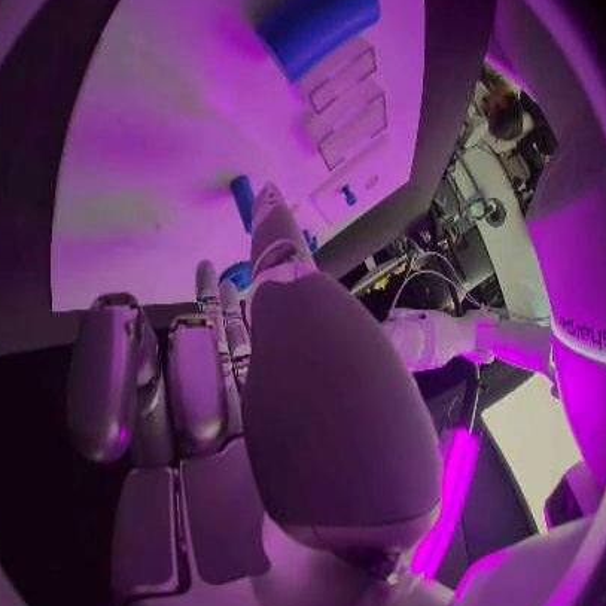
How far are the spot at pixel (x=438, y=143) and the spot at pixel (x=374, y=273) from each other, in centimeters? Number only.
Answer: 142.3
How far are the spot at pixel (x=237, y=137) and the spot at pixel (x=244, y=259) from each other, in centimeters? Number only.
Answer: 16.7
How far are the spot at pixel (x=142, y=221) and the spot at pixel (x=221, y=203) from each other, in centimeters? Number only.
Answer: 7.1
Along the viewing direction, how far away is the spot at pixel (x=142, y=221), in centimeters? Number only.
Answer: 12.1
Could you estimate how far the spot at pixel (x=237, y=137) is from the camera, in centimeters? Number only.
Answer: 12.1
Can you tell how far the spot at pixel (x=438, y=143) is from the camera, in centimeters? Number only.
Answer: 25.8
